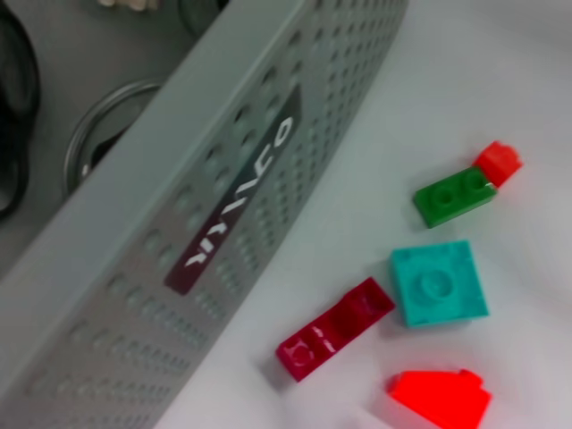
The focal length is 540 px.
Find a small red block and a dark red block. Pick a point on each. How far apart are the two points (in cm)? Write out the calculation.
Small red block: at (451, 399), depth ~ 20.1 cm
Dark red block: at (366, 303), depth ~ 21.7 cm
Gap across the image ~ 4.3 cm
Depth gap = 21.7 - 20.1 = 1.6 cm
Straight-line distance = sqrt(gap across the image**2 + depth gap**2) = sqrt(4.3**2 + 1.6**2) = 4.6 cm
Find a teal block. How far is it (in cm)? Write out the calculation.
Pixel: (435, 277)
Edges: (397, 290), (478, 276)
Size in the image = sqrt((478 - 397)**2 + (290 - 276)**2) = 82 px
Actual size ~ 3.2 cm
Depth = focal length * actual size / size in the image = 540 * 3.2 / 82 = 21.1 cm
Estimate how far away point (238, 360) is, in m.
0.219
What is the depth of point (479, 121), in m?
0.252
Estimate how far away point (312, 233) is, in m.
0.236
